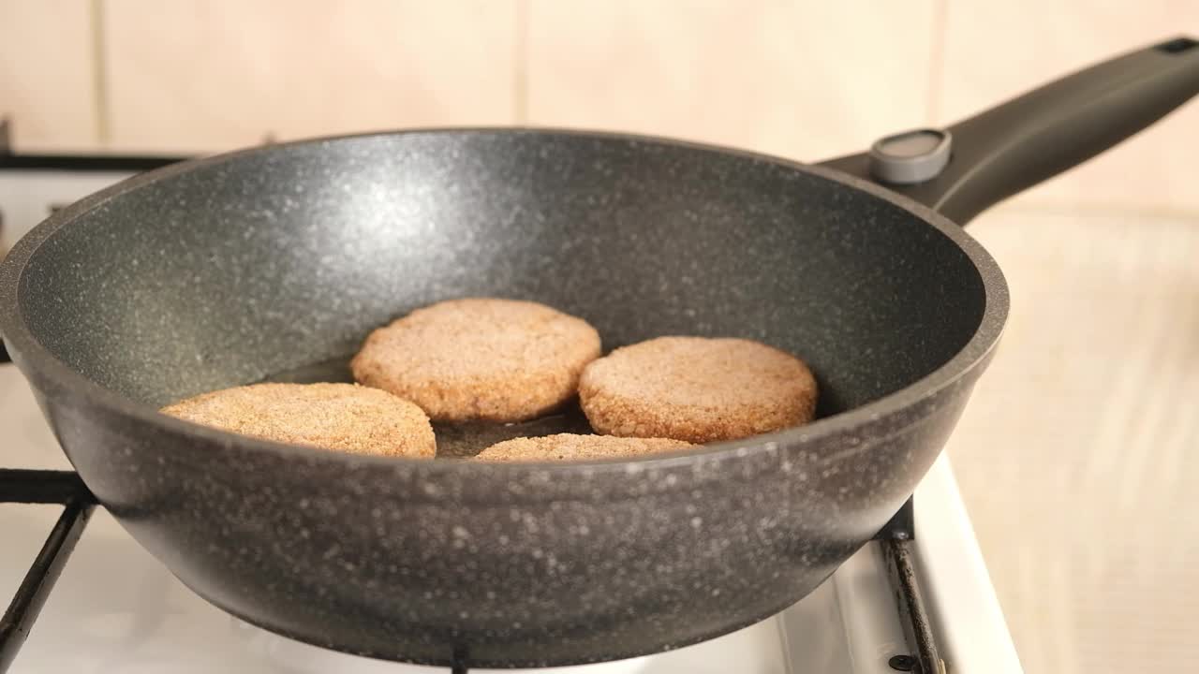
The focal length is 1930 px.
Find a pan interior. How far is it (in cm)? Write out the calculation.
Position in the image: (509, 239)
Opposite edges: (26, 268), (969, 260)
Apparent span = √((969 − 26)² + (268 − 260)²) = 943 px
Physical span ≈ 27.0 cm
Depth = focal length × physical span ÷ apparent span = 1930 × 27.0 ÷ 943 = 55.3 cm
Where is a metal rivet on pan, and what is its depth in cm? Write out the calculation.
Position in the image: (911, 156)
Opposite edges: (870, 166), (952, 144)
Apparent span = √((952 − 870)² + (166 − 144)²) = 85 px
Physical span ≈ 2.3 cm
Depth = focal length × physical span ÷ apparent span = 1930 × 2.3 ÷ 85 = 52.2 cm
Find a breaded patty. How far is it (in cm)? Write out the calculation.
Position in the image: (316, 417)
Opposite edges: (162, 408), (431, 430)
Apparent span = √((431 − 162)² + (430 − 408)²) = 270 px
Physical span ≈ 6.9 cm
Depth = focal length × physical span ÷ apparent span = 1930 × 6.9 ÷ 270 = 49.3 cm
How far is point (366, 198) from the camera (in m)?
0.56
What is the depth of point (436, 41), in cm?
66.4
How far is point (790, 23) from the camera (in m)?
0.66
